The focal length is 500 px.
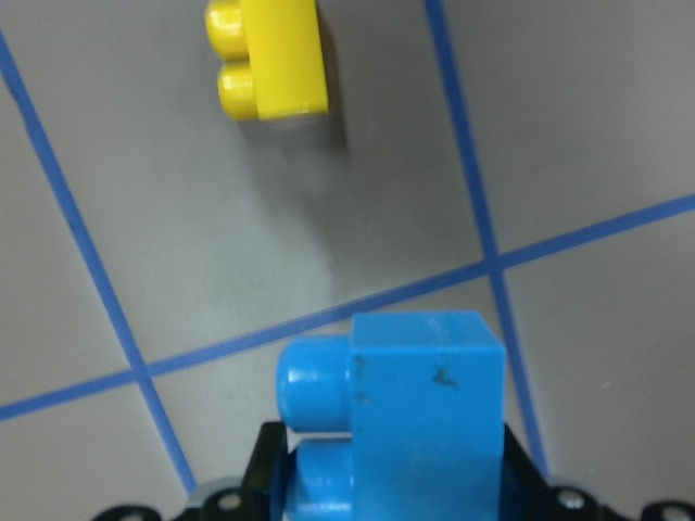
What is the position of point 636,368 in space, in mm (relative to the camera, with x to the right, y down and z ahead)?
(218, 81, 382)

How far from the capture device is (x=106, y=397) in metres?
0.38

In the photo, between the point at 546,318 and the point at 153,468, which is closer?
the point at 546,318

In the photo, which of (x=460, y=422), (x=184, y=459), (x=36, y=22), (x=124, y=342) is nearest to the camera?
(x=460, y=422)

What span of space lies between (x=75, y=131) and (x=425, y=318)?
0.30 metres

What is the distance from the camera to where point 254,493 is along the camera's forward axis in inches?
4.47

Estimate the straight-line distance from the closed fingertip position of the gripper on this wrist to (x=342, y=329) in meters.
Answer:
0.21

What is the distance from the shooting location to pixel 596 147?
0.34 metres

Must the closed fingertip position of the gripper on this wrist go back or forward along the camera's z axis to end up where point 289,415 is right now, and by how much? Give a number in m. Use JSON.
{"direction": "back", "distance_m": 0.024}

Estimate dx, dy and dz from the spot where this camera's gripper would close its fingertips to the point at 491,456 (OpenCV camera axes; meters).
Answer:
(0.023, -0.009, -0.034)

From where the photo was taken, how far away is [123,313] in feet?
1.19

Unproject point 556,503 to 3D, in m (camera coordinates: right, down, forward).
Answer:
(0.044, 0.051, 0.107)

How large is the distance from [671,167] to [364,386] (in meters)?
0.33

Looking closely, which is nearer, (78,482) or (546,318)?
(546,318)

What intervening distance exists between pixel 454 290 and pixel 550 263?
7.1cm

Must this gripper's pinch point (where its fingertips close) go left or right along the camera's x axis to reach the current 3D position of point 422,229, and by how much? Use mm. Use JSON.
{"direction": "right", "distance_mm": 38}

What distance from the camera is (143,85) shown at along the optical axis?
32.7cm

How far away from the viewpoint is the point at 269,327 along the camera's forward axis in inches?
14.47

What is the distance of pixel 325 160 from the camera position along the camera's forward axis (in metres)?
0.34

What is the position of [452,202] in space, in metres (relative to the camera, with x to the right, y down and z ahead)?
(0.070, -0.042, 0.348)

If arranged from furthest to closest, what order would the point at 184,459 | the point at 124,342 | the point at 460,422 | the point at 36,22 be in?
the point at 184,459, the point at 124,342, the point at 36,22, the point at 460,422

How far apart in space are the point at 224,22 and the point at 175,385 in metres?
0.25

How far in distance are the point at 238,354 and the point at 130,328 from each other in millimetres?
79

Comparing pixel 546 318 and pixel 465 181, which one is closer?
pixel 465 181

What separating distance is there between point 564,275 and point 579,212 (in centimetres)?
4.6

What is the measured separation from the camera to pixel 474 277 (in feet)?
1.18

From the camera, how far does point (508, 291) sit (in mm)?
364
